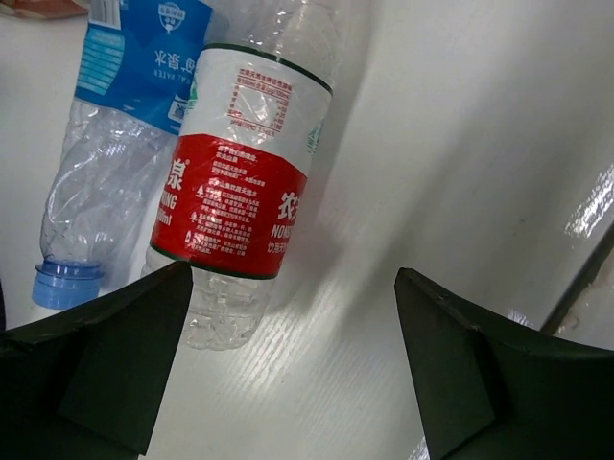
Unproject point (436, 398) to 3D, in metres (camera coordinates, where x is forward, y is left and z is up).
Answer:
(0.103, -0.035, -0.045)

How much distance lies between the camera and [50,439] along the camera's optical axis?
74 millimetres

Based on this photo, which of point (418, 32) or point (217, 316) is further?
point (418, 32)

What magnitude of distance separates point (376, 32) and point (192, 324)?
6.73 inches

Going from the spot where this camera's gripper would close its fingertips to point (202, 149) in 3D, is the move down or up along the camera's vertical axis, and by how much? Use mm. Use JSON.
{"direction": "up", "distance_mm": 50}

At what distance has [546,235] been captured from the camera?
180 millimetres

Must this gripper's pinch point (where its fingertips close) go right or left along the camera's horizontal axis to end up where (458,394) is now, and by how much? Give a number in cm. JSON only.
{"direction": "right", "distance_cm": 4.2}

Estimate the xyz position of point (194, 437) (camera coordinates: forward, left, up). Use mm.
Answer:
(221, 67, -121)

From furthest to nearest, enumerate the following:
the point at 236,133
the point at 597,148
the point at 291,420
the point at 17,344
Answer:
the point at 291,420
the point at 597,148
the point at 236,133
the point at 17,344

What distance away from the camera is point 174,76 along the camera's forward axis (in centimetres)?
17.7

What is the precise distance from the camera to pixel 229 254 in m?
0.15

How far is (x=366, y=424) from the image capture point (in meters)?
0.20

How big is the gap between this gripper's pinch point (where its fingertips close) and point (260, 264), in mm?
17

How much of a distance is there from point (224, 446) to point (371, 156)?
184 millimetres

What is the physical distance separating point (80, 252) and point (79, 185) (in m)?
0.04

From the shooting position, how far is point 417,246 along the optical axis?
0.19 m

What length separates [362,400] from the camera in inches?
7.87

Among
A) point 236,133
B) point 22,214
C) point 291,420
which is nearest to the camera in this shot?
point 236,133

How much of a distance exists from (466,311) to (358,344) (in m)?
0.11

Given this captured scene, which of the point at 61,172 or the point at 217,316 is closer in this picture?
the point at 217,316

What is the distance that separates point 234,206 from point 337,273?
0.247ft

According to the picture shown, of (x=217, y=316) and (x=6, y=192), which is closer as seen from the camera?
(x=217, y=316)

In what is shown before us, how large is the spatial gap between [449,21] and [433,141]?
61 mm

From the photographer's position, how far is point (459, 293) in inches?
7.43

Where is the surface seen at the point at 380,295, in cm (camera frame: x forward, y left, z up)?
(19.7, -3.8, -3.2)

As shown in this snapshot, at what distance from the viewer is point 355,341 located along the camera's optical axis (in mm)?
200

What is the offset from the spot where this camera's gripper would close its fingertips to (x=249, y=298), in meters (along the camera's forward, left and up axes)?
(0.014, 0.019, -0.011)
